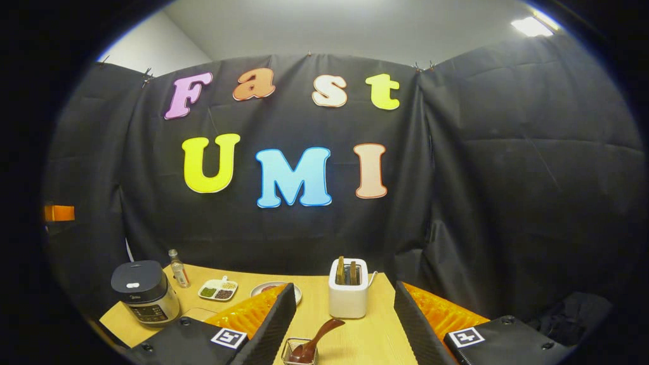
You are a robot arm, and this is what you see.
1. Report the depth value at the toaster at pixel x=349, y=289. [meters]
Estimated at 0.532 meters.
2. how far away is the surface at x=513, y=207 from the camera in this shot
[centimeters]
Roughly 50.5 centimeters.
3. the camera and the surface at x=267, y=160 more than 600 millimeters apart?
yep
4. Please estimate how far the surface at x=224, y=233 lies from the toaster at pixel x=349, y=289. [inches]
Roughly 29.3 inches.
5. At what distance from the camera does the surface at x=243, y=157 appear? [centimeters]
Depth: 96.7 centimeters.
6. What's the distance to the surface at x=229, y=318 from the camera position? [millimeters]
That's 77 millimeters.
